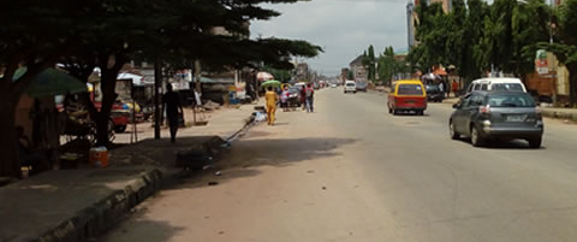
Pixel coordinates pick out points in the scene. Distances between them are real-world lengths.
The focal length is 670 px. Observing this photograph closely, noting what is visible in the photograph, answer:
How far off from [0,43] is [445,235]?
29.7ft

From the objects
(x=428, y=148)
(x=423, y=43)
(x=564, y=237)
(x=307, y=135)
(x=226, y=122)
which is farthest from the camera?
(x=423, y=43)

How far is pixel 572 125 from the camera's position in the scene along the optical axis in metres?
26.7

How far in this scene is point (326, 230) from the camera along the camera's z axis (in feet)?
25.5

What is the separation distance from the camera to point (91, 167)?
13.9 meters

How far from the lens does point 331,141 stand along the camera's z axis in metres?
20.7

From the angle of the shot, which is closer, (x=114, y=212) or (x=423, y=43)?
(x=114, y=212)

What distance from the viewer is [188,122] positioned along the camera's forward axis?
3287 centimetres

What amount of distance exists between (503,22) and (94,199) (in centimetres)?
3647

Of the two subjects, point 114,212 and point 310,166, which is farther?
point 310,166

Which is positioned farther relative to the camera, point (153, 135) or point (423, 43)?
point (423, 43)

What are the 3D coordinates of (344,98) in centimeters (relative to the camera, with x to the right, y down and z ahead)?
(596, -244, 7092)

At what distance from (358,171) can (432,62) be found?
5161 cm

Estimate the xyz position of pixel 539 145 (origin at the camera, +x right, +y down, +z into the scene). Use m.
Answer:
(6.39, 0.61, 17.03)

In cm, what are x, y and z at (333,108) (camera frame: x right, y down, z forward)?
(303, -81, 4476)

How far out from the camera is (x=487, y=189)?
10350 mm

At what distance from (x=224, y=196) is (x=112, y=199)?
6.42ft

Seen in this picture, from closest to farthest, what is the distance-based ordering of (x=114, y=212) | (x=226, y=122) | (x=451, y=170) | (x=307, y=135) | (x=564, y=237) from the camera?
(x=564, y=237)
(x=114, y=212)
(x=451, y=170)
(x=307, y=135)
(x=226, y=122)

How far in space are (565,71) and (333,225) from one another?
48.9m

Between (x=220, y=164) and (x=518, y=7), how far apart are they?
29648 millimetres

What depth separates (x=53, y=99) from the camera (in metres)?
20.3

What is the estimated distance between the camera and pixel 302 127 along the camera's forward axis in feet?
94.3

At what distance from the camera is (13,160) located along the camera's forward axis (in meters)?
12.9
